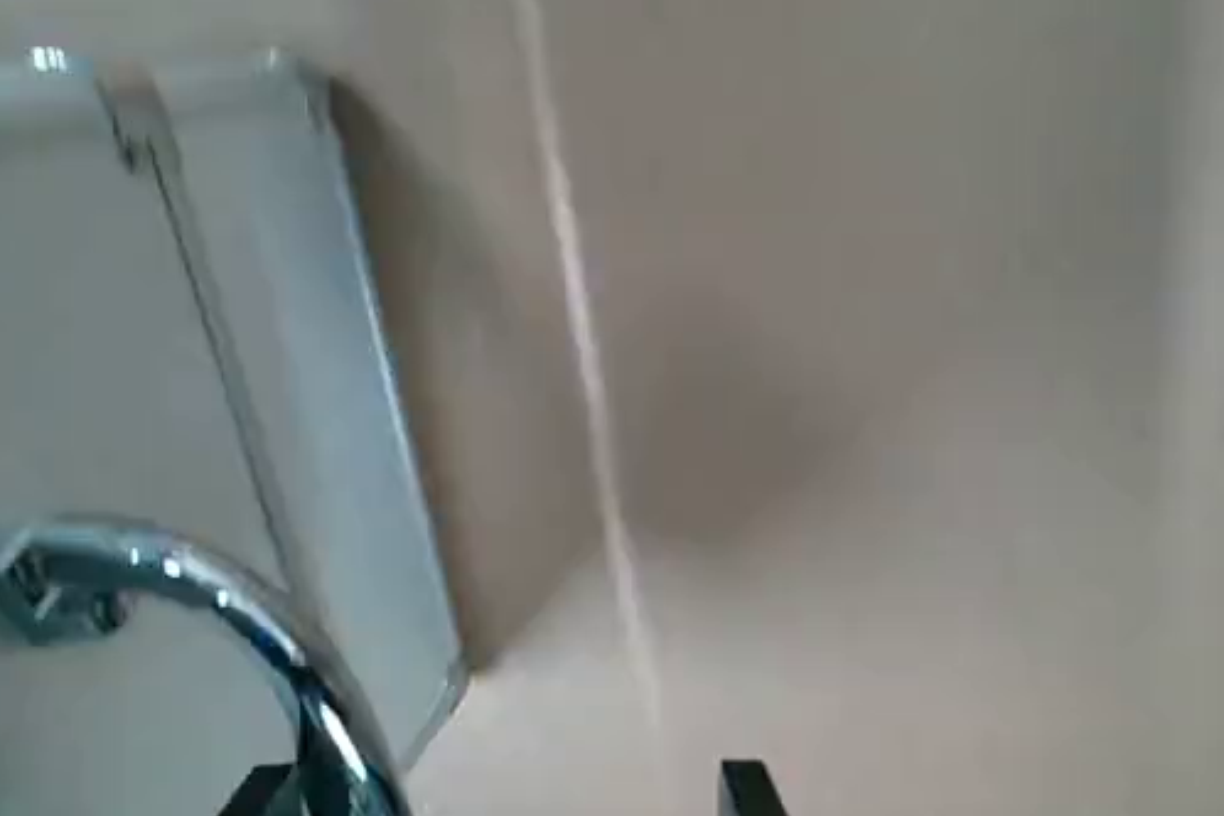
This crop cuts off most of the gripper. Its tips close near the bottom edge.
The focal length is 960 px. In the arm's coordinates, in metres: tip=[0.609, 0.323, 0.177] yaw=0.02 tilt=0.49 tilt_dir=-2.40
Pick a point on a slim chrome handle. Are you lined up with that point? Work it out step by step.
Slim chrome handle: at (77, 566)
Going straight down, the gripper lands at: (746, 412)
Offset right in the picture ≈ -0.072 m
Offset up in the picture ≈ 0.033 m, ignoring height (the point only appears below the landing spot because of the viewpoint)
Picture right, in the arm's axes = (cos(yaw), sin(yaw)) = (cos(0.02), sin(0.02)) = (1.000, 0.020)
Picture up, in the arm's axes = (-sin(yaw), cos(yaw)) = (-0.020, 1.000)
Move = offset right × picture right + offset up × picture up = -0.072 × (1.000, 0.020) + 0.033 × (-0.020, 1.000) = (-0.073, 0.032) m
Target = tip + move = (0.609, 0.323) + (-0.073, 0.032) = (0.536, 0.355) m
Distance to move = √((-0.073)² + 0.032²) = 0.080 m
Lined up (within 0.02 m)? 0.080 ≥ 0.02, so no
